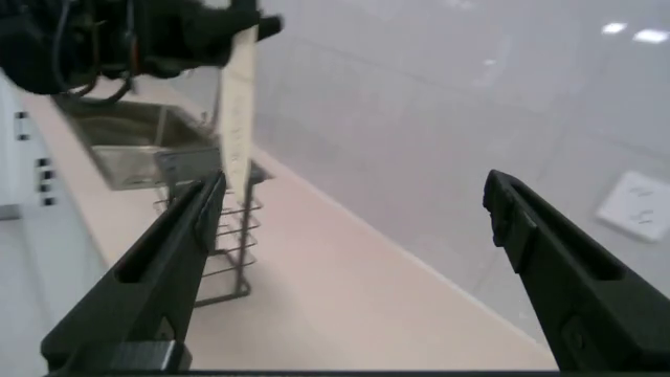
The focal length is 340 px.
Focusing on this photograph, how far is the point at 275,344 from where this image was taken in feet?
1.585

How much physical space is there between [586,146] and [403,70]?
442 mm

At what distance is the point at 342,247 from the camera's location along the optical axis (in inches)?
29.06

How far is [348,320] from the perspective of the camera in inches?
21.95

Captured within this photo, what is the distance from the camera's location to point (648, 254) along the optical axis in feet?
1.901

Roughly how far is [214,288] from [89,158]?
52.0 cm

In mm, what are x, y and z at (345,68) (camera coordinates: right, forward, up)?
(37, 1014, 357)

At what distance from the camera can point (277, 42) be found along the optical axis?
4.023 ft

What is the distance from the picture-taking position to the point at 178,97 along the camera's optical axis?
1.412 metres

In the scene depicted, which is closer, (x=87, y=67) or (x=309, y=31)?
(x=87, y=67)

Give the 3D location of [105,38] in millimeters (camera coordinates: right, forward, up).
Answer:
(-210, 314, 139)

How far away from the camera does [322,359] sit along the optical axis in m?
0.480

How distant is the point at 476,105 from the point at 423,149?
163 millimetres

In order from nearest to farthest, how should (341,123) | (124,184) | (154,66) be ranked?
(154,66)
(124,184)
(341,123)

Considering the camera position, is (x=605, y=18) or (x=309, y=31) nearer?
(x=605, y=18)

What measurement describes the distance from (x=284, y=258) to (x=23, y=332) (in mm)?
1167

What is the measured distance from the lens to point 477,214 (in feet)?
2.549

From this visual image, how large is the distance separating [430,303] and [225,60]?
1.813 ft

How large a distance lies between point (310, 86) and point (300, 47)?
137 millimetres

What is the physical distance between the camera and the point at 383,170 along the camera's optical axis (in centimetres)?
95.7

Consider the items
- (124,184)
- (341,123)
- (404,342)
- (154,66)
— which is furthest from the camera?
(341,123)

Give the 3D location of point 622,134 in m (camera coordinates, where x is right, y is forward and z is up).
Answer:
(0.497, 0.586, 0.094)

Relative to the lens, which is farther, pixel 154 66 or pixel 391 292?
pixel 391 292
